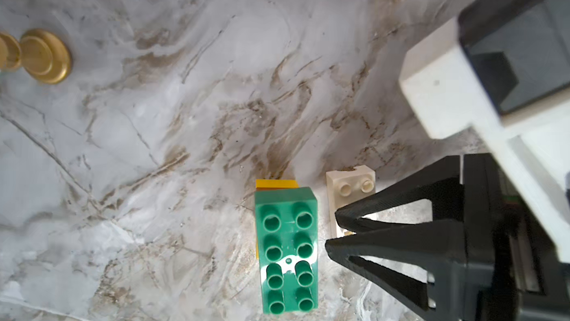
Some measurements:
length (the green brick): 6.9 cm
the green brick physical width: 3.3 cm
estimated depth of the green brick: 14.3 cm
